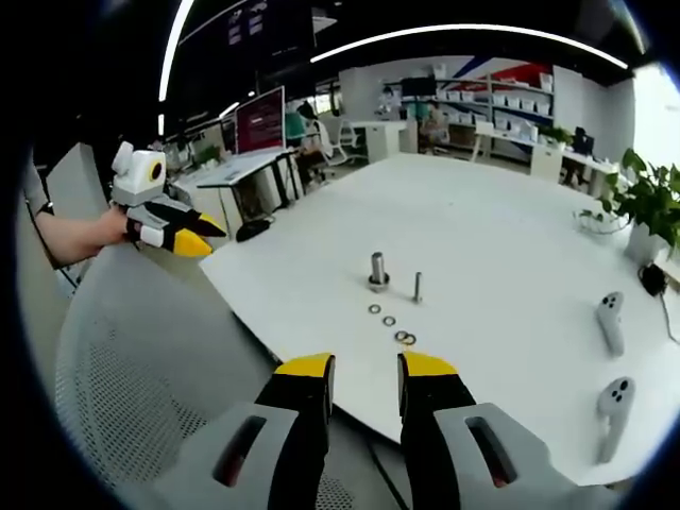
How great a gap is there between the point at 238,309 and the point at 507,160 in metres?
5.84

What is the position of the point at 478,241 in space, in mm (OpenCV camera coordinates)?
(274, -33, 454)

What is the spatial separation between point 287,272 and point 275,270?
0.106 ft

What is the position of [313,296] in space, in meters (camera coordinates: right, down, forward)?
(-0.075, 0.071, 0.387)

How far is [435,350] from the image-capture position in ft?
0.90

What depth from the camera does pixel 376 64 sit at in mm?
4464

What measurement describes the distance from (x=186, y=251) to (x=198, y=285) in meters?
0.33

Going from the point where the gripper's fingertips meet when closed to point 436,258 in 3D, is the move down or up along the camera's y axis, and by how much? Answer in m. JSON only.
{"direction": "up", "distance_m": 0.051}

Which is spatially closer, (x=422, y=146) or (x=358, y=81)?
(x=422, y=146)

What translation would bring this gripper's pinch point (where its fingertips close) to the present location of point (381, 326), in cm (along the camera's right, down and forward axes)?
(2.6, 4.8, 19.1)

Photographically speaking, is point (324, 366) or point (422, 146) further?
point (422, 146)

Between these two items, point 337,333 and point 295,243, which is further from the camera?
point 295,243

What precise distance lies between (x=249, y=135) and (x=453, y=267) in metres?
0.91

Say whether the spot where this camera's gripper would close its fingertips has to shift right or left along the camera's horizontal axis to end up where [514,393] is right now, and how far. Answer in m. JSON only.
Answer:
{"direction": "right", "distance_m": 0.188}

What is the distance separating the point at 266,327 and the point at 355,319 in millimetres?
149

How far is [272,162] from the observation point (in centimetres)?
70.0

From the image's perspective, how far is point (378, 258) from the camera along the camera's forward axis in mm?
345

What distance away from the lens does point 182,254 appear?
0.663 ft

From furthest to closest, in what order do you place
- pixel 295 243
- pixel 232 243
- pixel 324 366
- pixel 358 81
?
pixel 358 81 → pixel 232 243 → pixel 295 243 → pixel 324 366

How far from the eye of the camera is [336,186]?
855 mm

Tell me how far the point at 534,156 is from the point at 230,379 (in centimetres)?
343.9

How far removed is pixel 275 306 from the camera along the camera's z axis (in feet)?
1.24

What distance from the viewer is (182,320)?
14.31 inches

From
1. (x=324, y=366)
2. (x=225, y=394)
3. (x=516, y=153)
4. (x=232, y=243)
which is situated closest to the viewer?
(x=324, y=366)

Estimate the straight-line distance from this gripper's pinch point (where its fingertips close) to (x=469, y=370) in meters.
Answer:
0.20

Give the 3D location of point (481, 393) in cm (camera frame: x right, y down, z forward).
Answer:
(15.3, 16.8, 20.7)

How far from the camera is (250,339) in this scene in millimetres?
324
